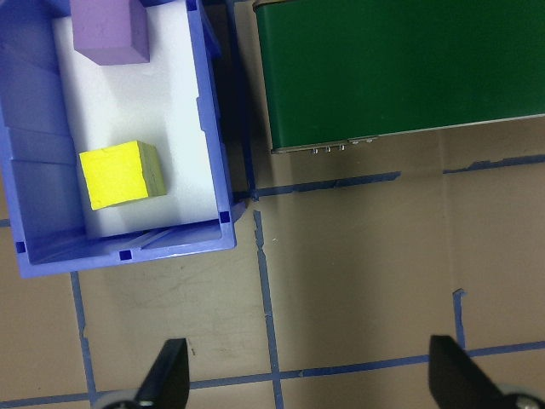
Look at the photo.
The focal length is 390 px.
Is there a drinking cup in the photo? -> No, there isn't.
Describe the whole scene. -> A blue plastic bin with a white bottom holds a purple block and a yellow block. Beside it is a dark green box-like object, and both rest on a brown surface marked with strips of blue tape. Two dark gripper fingers show at the bottom edge.
Let me know the depth of the yellow block at column 118, row 174. Write numbers in words. -> Sixteen inches.
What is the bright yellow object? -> It is a small yellow block.
